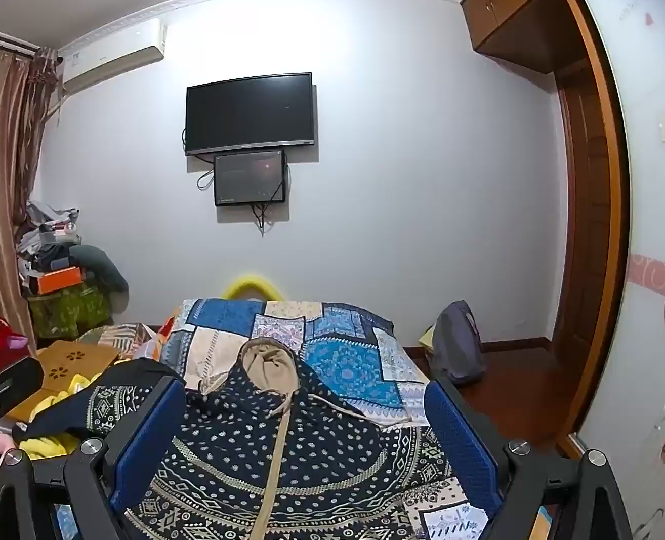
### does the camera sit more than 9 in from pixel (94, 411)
yes

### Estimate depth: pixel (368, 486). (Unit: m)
The camera is 0.381 m from pixel (368, 486).

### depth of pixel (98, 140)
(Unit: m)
I'd say 1.536 m.

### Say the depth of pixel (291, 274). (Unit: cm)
Estimated at 177.7 cm.

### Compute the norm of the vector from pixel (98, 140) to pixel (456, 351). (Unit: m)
approx 2.607 m

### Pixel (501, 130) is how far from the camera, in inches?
65.5 in from the camera.

